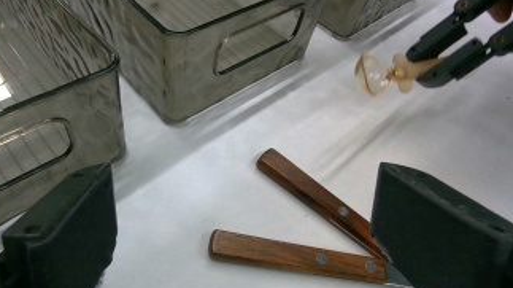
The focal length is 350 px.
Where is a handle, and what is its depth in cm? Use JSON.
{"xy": [237, 249], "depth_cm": 18.5}
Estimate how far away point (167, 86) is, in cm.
21.4
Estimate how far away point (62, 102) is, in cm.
15.4
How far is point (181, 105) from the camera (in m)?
0.228
